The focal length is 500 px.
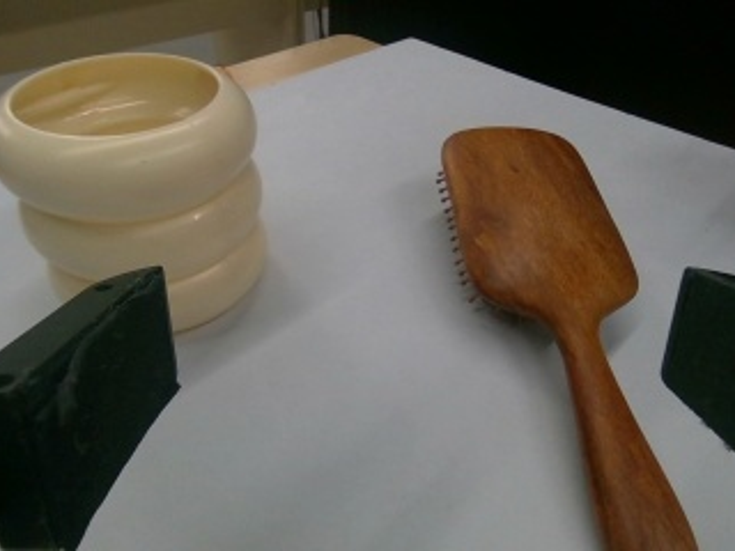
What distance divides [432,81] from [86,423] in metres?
0.459

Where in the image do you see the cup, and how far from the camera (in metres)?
[125, 173], 0.174 metres

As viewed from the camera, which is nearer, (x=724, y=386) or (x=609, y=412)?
(x=724, y=386)

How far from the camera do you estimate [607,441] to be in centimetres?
18.6

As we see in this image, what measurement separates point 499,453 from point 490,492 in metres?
0.018

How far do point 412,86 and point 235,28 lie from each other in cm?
127.2

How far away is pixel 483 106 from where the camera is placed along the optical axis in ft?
1.427

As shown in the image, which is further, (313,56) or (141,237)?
(313,56)

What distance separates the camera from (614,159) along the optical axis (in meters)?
0.380

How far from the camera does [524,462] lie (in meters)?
0.200

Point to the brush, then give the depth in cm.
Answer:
(543,230), 24.2 cm

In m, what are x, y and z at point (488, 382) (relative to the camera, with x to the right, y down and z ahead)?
(0.055, 0.049, 0.228)

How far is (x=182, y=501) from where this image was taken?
0.597 feet

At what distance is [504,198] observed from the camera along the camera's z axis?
255 millimetres

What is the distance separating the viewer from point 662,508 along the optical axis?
0.567 ft

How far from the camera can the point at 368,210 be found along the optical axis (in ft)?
1.042

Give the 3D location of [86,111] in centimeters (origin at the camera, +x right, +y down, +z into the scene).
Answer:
(-12.6, -7.4, 22.2)

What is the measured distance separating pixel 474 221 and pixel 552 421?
0.330ft

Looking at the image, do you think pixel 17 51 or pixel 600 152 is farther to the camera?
pixel 17 51
